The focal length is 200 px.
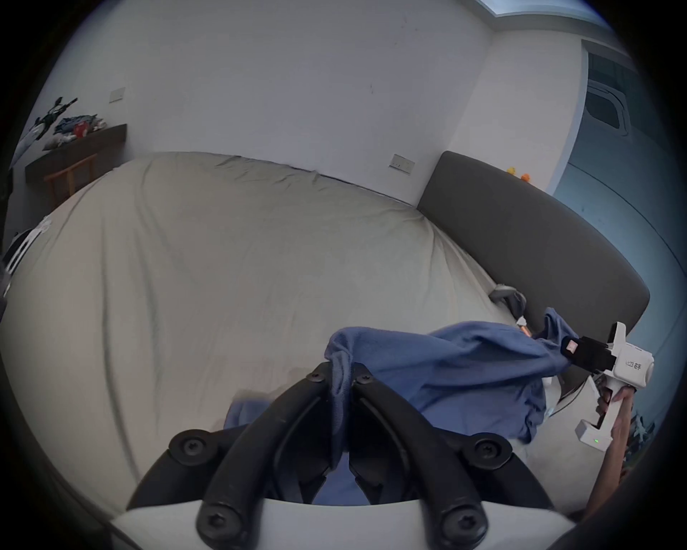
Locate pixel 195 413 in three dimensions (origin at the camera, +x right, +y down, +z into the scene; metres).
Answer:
(-0.173, 0.160, 0.160)

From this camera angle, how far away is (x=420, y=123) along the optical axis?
1.049 meters

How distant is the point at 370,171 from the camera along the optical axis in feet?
4.094

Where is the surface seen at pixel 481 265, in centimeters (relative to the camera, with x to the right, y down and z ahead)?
(68.7, -5.4, 86.9)

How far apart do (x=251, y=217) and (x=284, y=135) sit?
0.828 m

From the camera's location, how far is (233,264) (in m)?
0.366

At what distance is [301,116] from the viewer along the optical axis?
3.077ft

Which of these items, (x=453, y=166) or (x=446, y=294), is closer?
(x=446, y=294)

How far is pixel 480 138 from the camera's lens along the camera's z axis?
901 millimetres

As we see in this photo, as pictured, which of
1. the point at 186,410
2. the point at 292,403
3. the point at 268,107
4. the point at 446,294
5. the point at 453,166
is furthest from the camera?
the point at 453,166

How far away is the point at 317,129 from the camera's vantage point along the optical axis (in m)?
1.011

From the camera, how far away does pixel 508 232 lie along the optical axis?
2.362ft

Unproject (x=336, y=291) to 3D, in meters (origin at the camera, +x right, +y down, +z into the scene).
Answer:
(-0.016, 0.032, 0.413)

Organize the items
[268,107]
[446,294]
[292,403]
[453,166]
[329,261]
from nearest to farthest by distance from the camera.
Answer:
[292,403], [329,261], [446,294], [268,107], [453,166]

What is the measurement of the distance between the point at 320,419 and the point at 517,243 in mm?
1000

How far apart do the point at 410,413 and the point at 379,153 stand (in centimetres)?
142.0

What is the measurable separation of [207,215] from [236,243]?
163 millimetres

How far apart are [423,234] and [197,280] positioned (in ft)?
2.962

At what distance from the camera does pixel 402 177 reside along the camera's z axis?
1304mm

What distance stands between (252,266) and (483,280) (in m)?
0.903

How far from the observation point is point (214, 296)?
0.295 metres

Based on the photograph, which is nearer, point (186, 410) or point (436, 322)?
point (186, 410)
